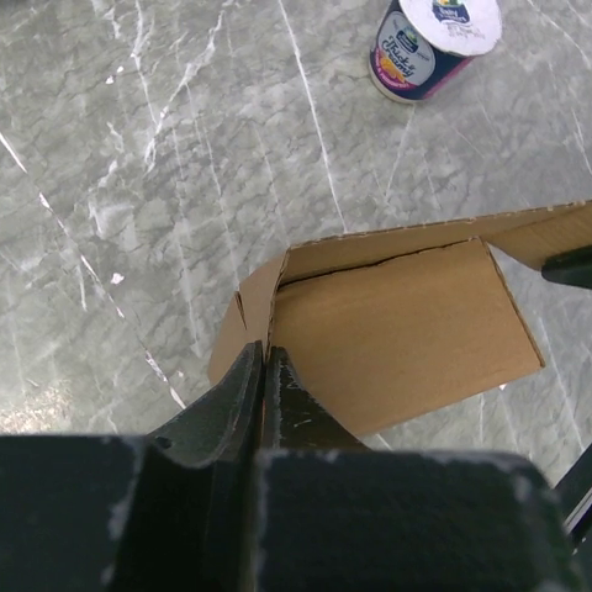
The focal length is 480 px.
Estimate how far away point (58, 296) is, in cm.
24.6
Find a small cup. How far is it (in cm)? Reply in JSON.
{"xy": [428, 40], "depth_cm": 27.8}
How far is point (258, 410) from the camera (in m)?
0.10
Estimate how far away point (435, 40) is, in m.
0.28
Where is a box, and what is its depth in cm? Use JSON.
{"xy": [397, 323], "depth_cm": 17.5}
